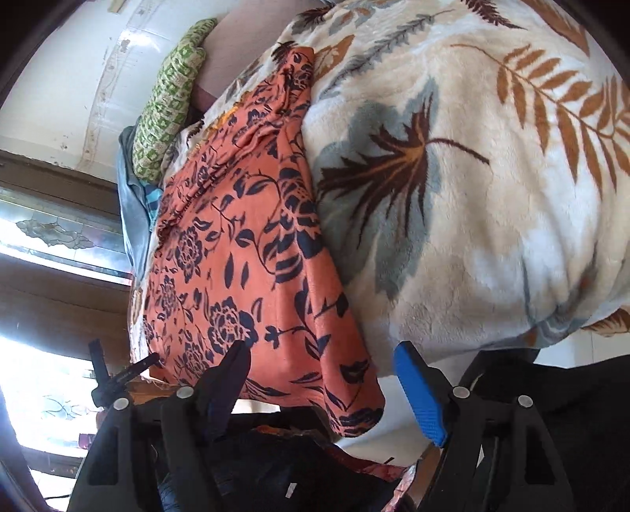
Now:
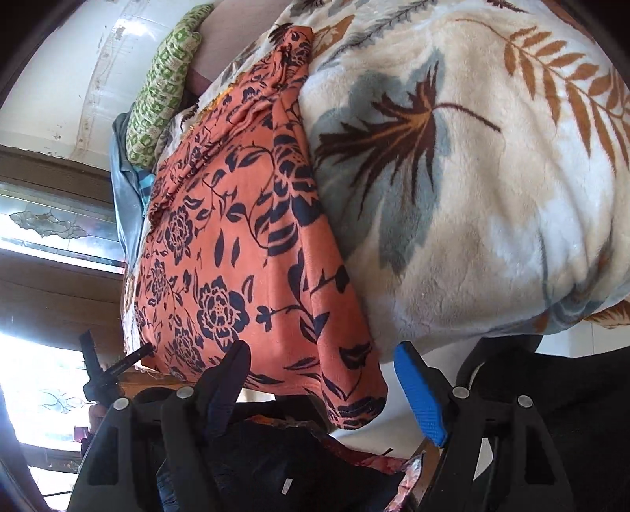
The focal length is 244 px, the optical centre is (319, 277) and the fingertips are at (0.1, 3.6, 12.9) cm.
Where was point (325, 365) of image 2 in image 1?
[327, 380]
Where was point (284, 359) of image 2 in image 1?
[291, 374]
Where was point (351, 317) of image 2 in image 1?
[350, 338]
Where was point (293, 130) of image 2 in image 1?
[297, 163]
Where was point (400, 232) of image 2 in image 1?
[393, 263]
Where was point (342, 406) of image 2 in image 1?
[343, 416]
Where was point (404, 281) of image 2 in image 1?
[397, 306]
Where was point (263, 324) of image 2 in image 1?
[271, 342]
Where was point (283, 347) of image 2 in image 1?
[290, 363]
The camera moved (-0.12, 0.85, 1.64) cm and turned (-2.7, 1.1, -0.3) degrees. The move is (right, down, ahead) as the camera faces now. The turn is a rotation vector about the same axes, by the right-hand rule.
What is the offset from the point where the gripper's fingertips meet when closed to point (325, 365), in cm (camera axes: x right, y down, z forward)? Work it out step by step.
Match in image 1: (327, 380)
Lens distortion: small
Without the rotation = (327, 380) rotated by (2.7, -1.1, 0.3) degrees = (322, 367)
Parallax in x = 322 - 325 = -3 px, too small to triangulate
Depth by eye ≈ 13.3 cm
Right of the camera ≈ 0.3 cm
Down from the camera ≈ 5.0 cm
Offset = (right, down, depth) - fingertips = (0.3, 5.0, 13.3) - (0.1, 3.6, 12.9) = (0.2, 1.4, 0.4) cm
Is that point where the fingertips would close? maybe
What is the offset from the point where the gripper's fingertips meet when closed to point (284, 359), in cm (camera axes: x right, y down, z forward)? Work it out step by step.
Match in image 1: (291, 374)
Lens distortion: small
Without the rotation = (291, 374) rotated by (2.7, -1.1, 0.3) degrees = (286, 361)
Parallax in x = 286 - 284 = 2 px, too small to triangulate
Depth by eye ≈ 16.5 cm
Right of the camera ≈ -2.5 cm
Down from the camera ≈ 5.8 cm
Offset = (right, down, depth) - fingertips = (-2.5, 5.8, 16.5) - (0.1, 3.6, 12.9) = (-2.6, 2.2, 3.6) cm
Is that point where the fingertips would close? no
